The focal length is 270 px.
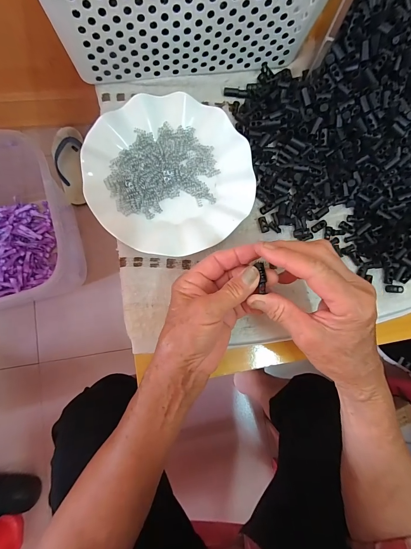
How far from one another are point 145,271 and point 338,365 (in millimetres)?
209

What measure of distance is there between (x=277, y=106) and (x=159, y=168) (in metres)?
0.158

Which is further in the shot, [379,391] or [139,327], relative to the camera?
[139,327]

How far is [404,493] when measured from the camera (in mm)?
245

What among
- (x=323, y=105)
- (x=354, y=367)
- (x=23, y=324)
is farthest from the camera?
(x=23, y=324)

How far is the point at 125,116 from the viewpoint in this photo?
1.005 ft

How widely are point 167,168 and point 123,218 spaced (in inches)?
3.06

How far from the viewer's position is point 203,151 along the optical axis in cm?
32.1

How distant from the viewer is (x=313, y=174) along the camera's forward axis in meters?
0.328

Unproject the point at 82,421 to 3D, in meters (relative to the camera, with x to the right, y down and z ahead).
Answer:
(-0.158, 0.189, 0.349)

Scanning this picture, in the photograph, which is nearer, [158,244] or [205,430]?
[158,244]

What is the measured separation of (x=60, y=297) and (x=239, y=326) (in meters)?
0.661

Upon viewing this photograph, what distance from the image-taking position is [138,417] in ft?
0.802

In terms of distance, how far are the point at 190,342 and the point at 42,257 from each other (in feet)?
2.252

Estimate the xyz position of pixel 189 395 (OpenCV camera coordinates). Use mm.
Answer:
(-15, 111, 250)

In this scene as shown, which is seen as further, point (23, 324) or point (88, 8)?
point (23, 324)

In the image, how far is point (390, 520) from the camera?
25.4 cm

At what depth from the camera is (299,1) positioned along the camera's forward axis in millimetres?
268

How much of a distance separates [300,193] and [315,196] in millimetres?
19

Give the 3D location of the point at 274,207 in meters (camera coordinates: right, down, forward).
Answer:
(0.082, -0.080, 0.324)

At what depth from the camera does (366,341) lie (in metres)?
0.212

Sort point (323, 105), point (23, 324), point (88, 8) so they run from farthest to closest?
point (23, 324)
point (323, 105)
point (88, 8)

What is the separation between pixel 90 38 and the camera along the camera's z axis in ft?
0.868
